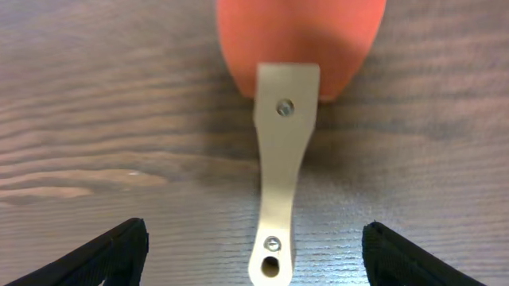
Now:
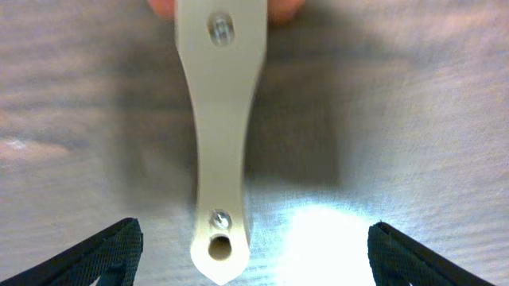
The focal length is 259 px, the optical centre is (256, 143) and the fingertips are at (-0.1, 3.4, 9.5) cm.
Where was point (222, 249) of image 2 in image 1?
[273, 269]
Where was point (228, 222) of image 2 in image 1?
[278, 247]
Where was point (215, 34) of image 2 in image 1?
[281, 112]
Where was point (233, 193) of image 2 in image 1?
[284, 224]
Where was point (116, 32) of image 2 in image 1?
[211, 104]
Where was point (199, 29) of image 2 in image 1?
[270, 109]
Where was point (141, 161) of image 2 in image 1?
[217, 195]
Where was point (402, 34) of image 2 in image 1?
[420, 114]
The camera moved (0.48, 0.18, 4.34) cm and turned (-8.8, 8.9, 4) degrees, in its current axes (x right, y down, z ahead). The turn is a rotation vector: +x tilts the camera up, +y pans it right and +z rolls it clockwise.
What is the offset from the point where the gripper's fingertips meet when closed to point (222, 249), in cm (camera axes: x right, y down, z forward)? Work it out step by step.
Same point in image 1: (273, 269)
Lens distortion: small
With the camera's turn undone = (273, 269) rotated by (8.8, -8.9, -4) degrees = (240, 223)
Parallax in y = 223 - 249 = -26 px
Pixels from centre = 223 - 143 = 80 px
Depth = (focal length × move down - pixels from centre × move ahead) / parallax = (259 × 0.18 - 80 × 4.34) / (-26) = (46.62 - 347.2) / (-26) = -300.58 / (-26) = 11.6 cm
Right of the camera = (x - centre x) × depth / focal length = (222 - 256) × 11.6 / 259 = -1.5 cm
Down from the camera = (y - centre y) × depth / focal length = (249 - 143) × 11.6 / 259 = 4.7 cm
From the fingertips = (right, down, depth) - fingertips = (-1.5, 4.7, 11.6) - (-0.1, 3.4, 9.5) = (-1.4, 1.3, 2.1) cm
Would the fingertips close on that exact spot? no
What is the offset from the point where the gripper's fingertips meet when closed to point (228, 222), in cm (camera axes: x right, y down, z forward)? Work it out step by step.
Same point in image 1: (278, 247)
Lens distortion: small
With the camera's turn undone = (278, 247) rotated by (8.8, -8.9, -4) degrees = (243, 203)
Parallax in y = 203 - 222 = -19 px
Pixels from centre = 203 - 143 = 60 px
Depth = (focal length × move down - pixels from centre × move ahead) / parallax = (259 × 0.18 - 60 × 4.34) / (-19) = (46.62 - 260.4) / (-19) = -213.78 / (-19) = 11.3 cm
Right of the camera = (x - centre x) × depth / focal length = (228 - 256) × 11.3 / 259 = -1.2 cm
Down from the camera = (y - centre y) × depth / focal length = (222 - 143) × 11.3 / 259 = 3.4 cm
From the fingertips = (right, down, depth) - fingertips = (-1.2, 3.4, 11.3) - (-0.1, 3.4, 9.5) = (-1.1, 0.0, 1.8) cm
Would the fingertips close on that exact spot? maybe
